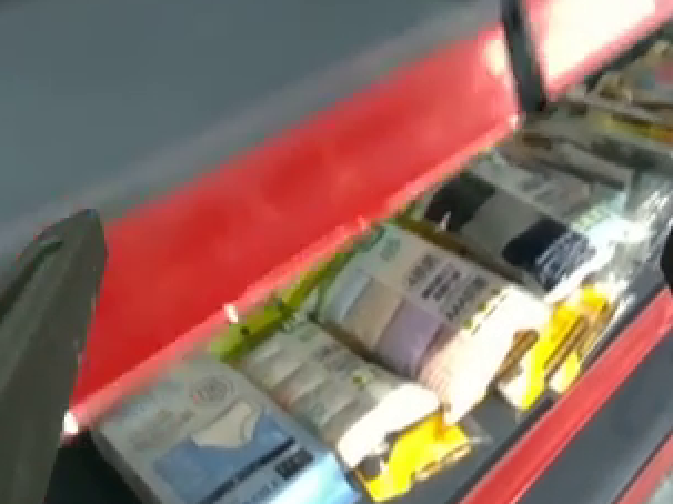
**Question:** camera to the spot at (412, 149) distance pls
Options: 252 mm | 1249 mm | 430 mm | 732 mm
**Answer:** 252 mm

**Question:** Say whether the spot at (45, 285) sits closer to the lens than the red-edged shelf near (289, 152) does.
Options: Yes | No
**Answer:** Yes

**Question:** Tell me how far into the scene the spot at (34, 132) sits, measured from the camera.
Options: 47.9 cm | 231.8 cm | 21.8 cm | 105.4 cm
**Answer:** 21.8 cm

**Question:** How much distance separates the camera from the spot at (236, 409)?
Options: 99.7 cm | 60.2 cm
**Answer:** 60.2 cm

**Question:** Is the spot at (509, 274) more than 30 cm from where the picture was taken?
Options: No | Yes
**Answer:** Yes

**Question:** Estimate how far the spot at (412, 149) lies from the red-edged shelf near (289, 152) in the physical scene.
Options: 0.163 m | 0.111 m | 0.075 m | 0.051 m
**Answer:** 0.051 m

